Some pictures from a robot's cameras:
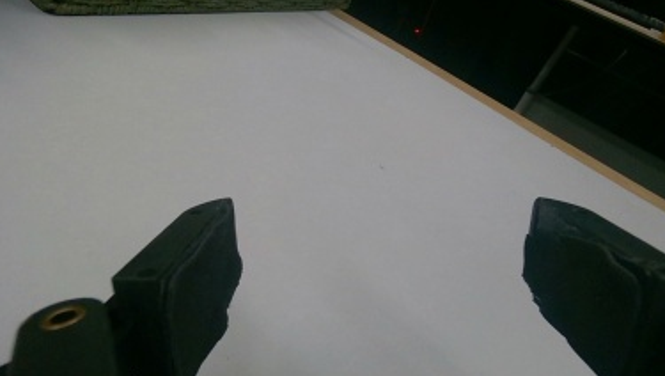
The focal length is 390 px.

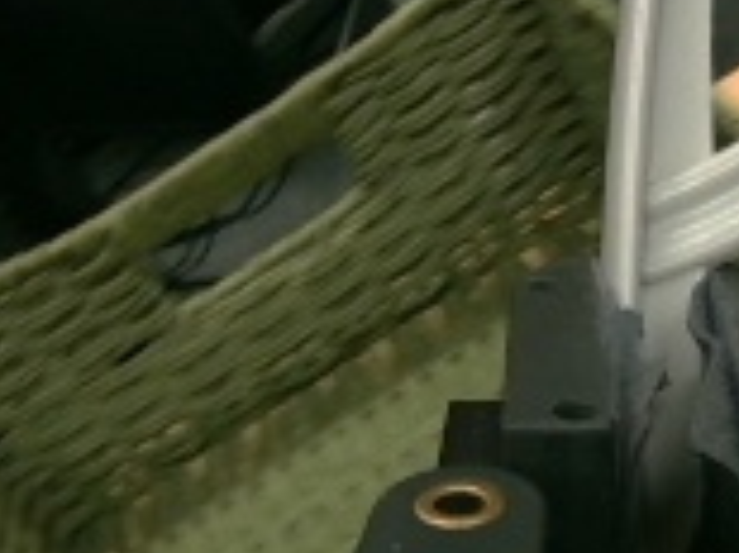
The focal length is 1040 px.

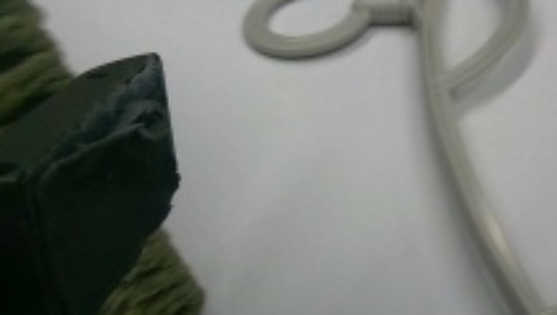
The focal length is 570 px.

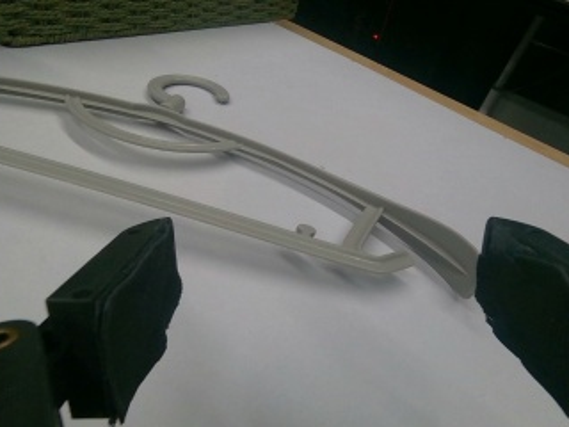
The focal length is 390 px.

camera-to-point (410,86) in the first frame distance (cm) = 41.2
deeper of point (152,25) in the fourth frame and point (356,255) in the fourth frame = point (152,25) in the fourth frame
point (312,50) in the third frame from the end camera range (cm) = 198.4
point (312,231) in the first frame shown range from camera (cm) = 20.8
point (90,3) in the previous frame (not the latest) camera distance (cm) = 33.4
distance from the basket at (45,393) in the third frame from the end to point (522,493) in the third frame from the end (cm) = 33.5
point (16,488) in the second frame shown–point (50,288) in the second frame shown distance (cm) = 8.1
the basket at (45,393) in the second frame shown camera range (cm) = 38.7
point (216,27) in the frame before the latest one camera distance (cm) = 29.4
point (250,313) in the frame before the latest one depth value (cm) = 18.2
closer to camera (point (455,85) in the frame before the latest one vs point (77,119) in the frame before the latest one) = point (77,119) in the frame before the latest one
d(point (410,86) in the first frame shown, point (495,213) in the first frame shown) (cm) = 19.1
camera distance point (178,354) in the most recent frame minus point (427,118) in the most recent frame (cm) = -23.8
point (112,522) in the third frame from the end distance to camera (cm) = 41.6
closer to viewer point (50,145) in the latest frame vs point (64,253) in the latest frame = point (64,253) in the latest frame
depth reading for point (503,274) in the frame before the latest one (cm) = 17.0
